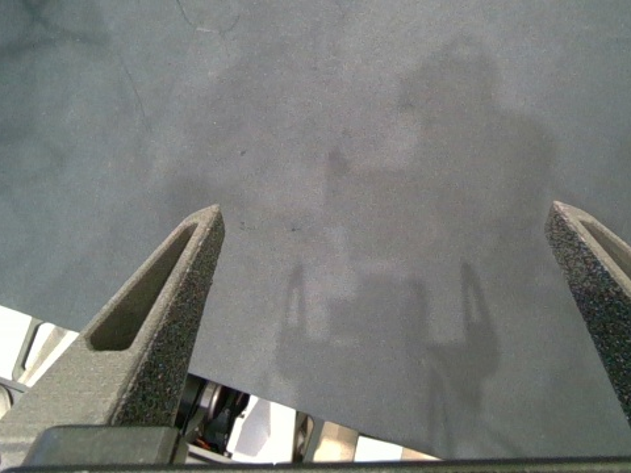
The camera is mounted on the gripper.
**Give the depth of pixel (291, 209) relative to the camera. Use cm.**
From where the picture was taken, pixel (291, 209) is about 25.9 centimetres away.

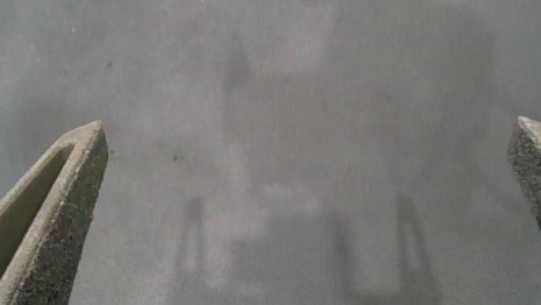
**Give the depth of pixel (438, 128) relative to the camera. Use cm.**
From where the picture was taken, pixel (438, 128) is about 25.3 centimetres away.

